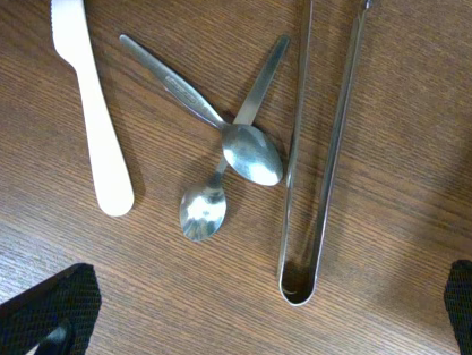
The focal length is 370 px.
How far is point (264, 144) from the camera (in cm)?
22.3
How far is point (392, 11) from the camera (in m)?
0.24
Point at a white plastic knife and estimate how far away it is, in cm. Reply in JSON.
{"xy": [71, 39], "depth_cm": 22.6}
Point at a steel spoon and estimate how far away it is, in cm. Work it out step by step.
Position in the image: (249, 150)
Edges: (152, 54), (278, 181)
Size in pixels = sqrt((278 - 152)**2 + (181 - 54)**2) = 179 px
True size ~ 11.2 cm
Depth = focal length * true size / size in pixels = 370 * 11.2 / 179 = 23.2 cm
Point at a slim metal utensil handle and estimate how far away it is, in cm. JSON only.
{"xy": [298, 297], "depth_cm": 22.9}
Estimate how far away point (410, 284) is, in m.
0.23
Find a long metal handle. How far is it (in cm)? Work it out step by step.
Position in the image: (189, 98)
Edges: (129, 36), (221, 129)
Size in pixels = sqrt((221 - 129)**2 + (129 - 36)**2) = 131 px
True size ~ 8.2 cm
Depth = focal length * true size / size in pixels = 370 * 8.2 / 131 = 23.2 cm
